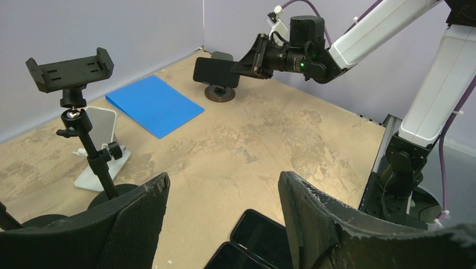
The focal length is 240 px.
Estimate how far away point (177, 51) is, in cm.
89.1
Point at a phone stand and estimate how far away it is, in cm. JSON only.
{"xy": [220, 94], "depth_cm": 72.0}
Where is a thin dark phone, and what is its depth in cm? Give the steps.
Location: (212, 71)
Edges: (194, 69), (239, 75)
Size in pixels = sqrt((239 - 194)^2 + (75 - 69)^2) = 45 px
Actual size: about 12.8 cm
Distance = focal length * actual size / size in pixels = 240 * 12.8 / 45 = 68.3 cm
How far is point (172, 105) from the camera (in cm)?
67.0
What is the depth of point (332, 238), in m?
0.077
